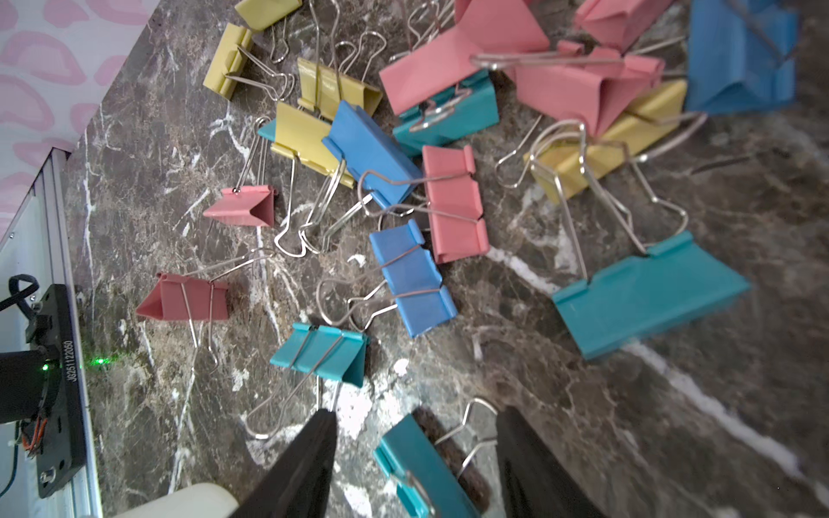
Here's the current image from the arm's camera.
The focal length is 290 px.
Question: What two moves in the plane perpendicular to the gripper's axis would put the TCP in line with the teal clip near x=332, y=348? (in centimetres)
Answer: You'd move 4.3 centimetres to the left and 2.1 centimetres down.

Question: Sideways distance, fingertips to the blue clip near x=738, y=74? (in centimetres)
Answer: My estimate is 10.7 centimetres to the right.

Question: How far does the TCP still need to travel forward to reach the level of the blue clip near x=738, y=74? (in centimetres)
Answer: Something like 4.9 centimetres.

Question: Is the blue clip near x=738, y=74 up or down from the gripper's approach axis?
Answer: It's up.

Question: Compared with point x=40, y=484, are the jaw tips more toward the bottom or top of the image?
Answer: The jaw tips are closer to the top edge than point x=40, y=484.

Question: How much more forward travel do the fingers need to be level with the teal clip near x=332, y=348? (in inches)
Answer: 2.2 inches.

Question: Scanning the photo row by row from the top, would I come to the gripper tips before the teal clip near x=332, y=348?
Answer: No.

